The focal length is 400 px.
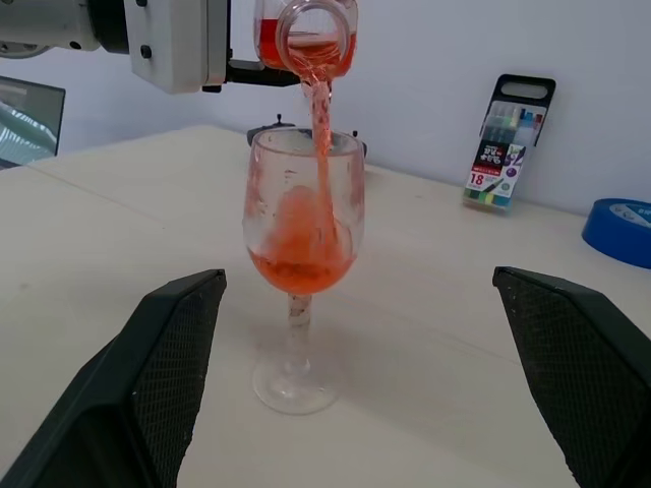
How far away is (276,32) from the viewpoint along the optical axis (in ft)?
0.698

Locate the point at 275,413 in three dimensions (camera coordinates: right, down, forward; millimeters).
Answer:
(-30, 109, 257)

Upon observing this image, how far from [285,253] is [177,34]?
11.5cm

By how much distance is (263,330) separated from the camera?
326 millimetres

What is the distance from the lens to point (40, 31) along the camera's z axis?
0.669 feet

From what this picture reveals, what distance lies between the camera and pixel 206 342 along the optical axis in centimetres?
9.0

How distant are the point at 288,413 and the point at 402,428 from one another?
0.240 feet

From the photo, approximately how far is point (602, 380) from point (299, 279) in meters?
0.176

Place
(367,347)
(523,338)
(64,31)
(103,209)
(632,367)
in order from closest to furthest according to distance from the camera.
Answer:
(632,367), (523,338), (64,31), (367,347), (103,209)

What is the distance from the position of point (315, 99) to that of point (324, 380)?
0.188 metres

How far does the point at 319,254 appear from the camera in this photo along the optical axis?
224mm

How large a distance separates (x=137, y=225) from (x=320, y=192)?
34.7 centimetres

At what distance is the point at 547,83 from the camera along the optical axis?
56.4 centimetres

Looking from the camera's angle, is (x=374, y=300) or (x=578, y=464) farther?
(x=374, y=300)

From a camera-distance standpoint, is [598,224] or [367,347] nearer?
[367,347]

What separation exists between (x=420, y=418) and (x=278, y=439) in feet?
0.305

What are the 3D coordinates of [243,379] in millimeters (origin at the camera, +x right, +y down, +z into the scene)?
(-55, 95, 280)

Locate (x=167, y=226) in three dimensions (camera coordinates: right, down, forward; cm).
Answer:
(-18.6, -2.1, 47.9)

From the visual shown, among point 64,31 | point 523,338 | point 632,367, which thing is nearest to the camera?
point 632,367

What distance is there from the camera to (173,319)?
7.2 cm

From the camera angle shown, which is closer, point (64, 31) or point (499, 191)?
point (64, 31)

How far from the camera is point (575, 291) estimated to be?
0.254 feet

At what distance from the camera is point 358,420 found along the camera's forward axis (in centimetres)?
25.7
